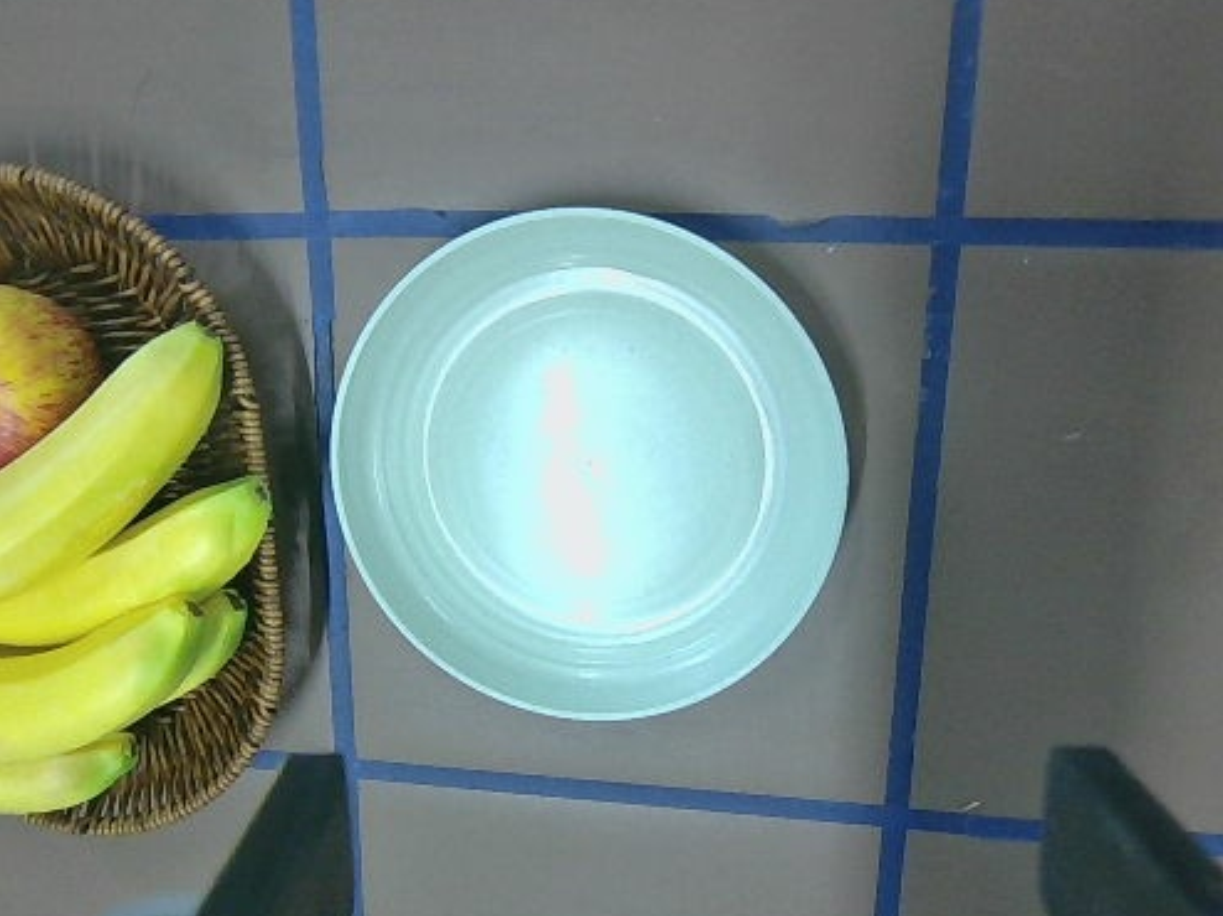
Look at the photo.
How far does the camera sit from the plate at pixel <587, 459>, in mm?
452 mm
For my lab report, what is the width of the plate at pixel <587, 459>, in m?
0.20 m
